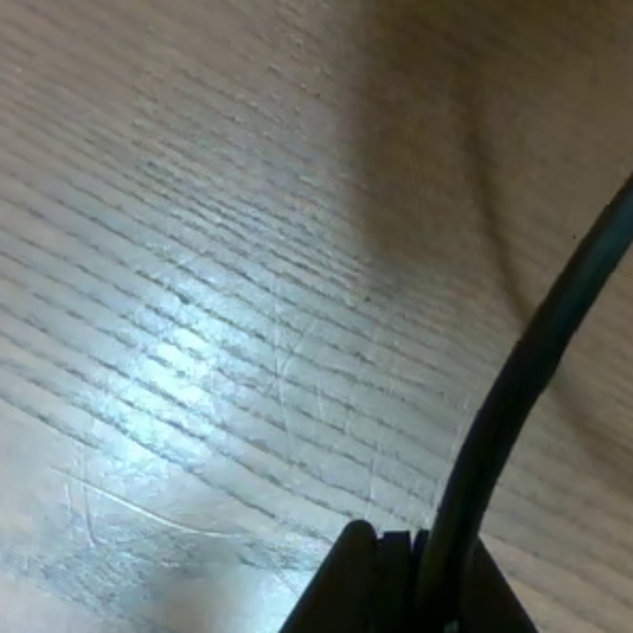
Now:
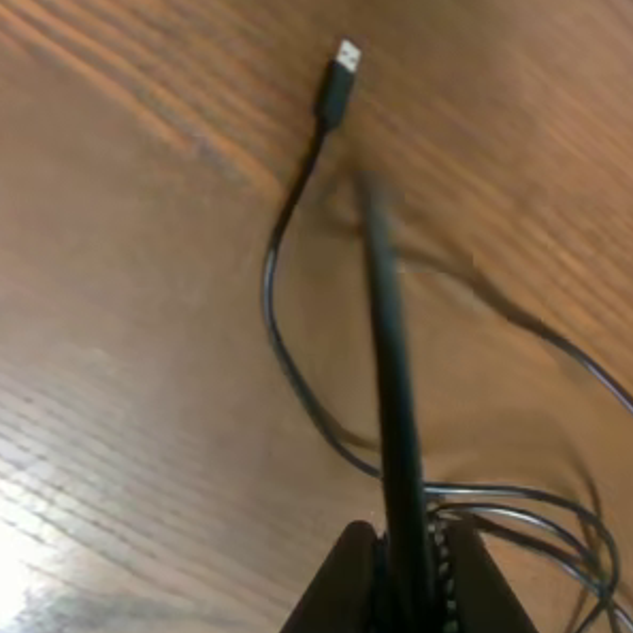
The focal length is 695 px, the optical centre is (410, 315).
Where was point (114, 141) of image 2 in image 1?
out of view
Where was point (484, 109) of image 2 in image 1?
out of view
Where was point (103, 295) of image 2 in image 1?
[136, 6]
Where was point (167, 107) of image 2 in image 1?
out of view
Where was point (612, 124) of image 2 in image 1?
out of view
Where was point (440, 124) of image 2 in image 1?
out of view
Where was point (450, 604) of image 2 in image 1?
on the gripper
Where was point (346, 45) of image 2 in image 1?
out of view
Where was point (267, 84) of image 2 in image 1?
out of view
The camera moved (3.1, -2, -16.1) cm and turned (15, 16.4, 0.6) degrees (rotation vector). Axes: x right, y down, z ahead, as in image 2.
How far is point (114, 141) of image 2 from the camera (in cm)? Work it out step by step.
Match in image 1: out of view, so can't triangulate
Depth by eye ~ 30.4 cm
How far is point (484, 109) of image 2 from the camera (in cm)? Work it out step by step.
Match in image 1: out of view, so can't triangulate
Depth by eye ~ 36.4 cm
